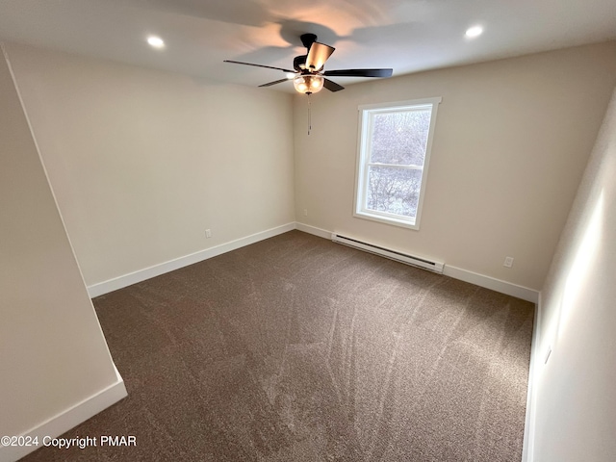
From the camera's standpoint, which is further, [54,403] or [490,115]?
[490,115]

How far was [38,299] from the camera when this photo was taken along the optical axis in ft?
3.99

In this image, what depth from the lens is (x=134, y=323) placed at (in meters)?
2.27

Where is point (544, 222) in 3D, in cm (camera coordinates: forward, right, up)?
(235, 228, 8)

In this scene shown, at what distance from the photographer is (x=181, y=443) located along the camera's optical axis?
135 cm

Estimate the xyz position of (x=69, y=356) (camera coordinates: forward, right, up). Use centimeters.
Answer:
(136, -133, -70)

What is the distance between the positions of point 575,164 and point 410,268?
184 cm

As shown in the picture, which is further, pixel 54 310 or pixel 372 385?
pixel 372 385

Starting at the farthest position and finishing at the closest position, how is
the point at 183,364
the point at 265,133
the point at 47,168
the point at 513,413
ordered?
the point at 265,133 → the point at 47,168 → the point at 183,364 → the point at 513,413

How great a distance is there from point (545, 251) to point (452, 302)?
999 millimetres

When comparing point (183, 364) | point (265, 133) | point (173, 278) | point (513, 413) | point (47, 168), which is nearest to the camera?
point (513, 413)

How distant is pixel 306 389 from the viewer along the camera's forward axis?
1.65m

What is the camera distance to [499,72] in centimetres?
230

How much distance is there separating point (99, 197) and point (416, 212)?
3681 millimetres

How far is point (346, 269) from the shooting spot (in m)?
3.25

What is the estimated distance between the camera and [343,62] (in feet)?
7.88

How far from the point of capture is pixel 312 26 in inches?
65.5

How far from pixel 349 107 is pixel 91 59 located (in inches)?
112

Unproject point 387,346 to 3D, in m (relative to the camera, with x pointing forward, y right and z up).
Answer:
(2.00, 0.65, -0.95)

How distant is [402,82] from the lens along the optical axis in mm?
2902

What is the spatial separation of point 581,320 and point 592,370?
1.19 ft

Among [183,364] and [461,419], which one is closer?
[461,419]

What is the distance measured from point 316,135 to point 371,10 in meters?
2.45
